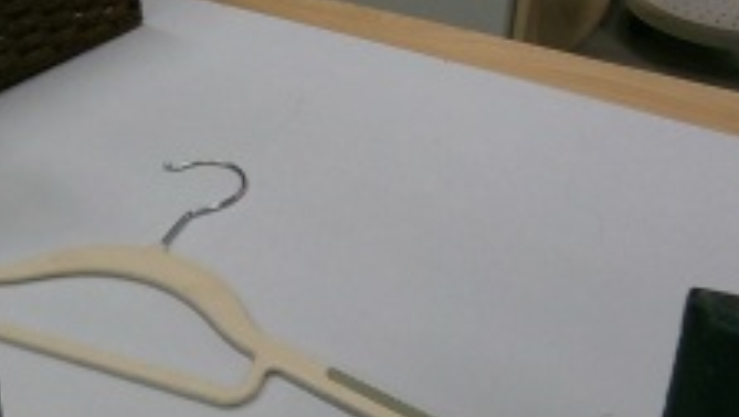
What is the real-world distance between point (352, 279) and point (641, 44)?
5.931ft

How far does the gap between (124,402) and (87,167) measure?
0.579ft

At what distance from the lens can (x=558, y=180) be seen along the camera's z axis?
1.262 ft

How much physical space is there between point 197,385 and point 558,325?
0.479 ft

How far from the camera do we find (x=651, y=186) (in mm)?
382

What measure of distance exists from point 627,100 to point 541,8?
1.204 metres

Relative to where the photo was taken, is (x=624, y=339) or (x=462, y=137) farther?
(x=462, y=137)

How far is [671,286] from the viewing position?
32.2 cm

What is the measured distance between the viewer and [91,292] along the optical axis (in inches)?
12.11

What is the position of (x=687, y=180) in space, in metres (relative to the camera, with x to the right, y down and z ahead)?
(0.156, -0.013, 0.388)

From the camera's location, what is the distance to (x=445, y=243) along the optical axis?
13.45 inches

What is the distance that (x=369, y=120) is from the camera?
1.422 ft

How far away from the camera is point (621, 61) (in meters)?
1.863

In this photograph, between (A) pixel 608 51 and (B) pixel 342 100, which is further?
(A) pixel 608 51

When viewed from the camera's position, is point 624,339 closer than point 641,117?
Yes

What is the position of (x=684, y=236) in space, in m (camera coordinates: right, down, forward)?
(0.141, 0.014, 0.350)

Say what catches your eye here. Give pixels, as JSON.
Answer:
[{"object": "hanger", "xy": [227, 329]}]

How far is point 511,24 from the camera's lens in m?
1.586
